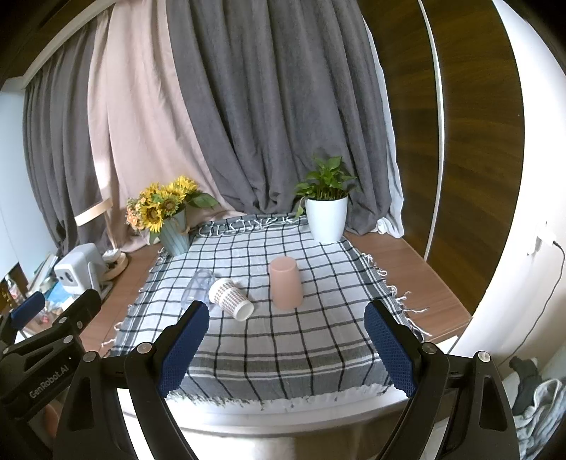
Q: What's the depth of the green plant at 325,209 in this frame?
A: roughly 65.0cm
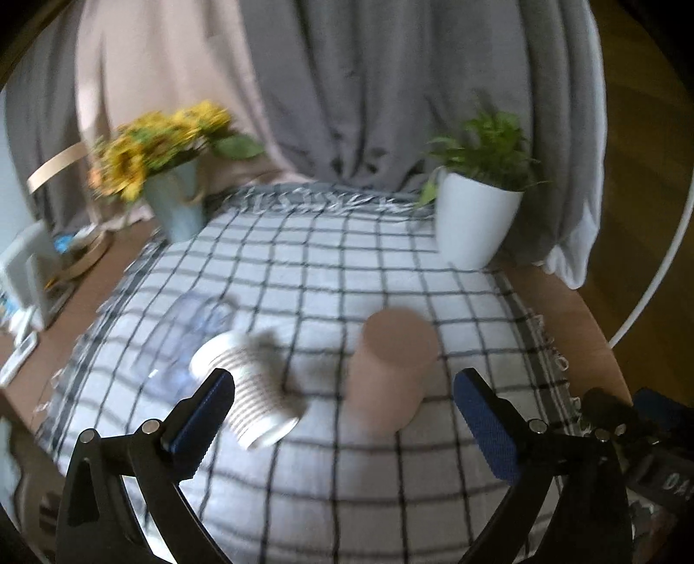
Q: What's the depth of the white ribbed cup at 250,391 in this frame?
A: roughly 19.8cm
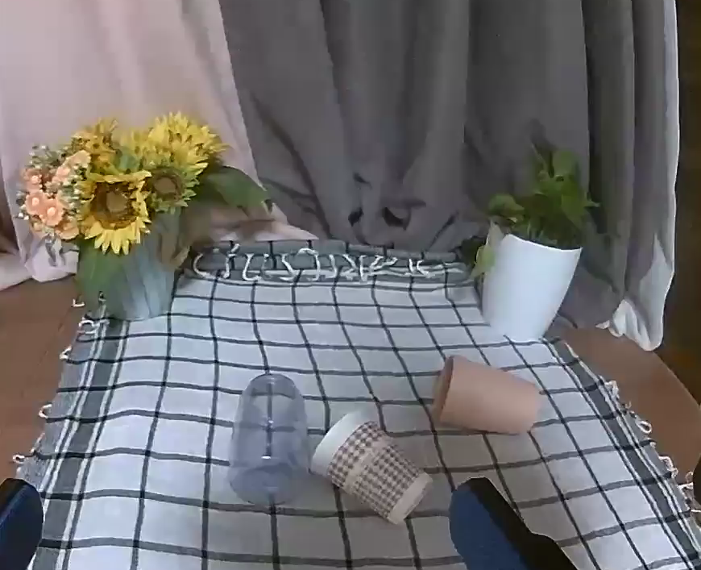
Q: What's the depth of point 110,21 in this frame?
A: roughly 57.0cm
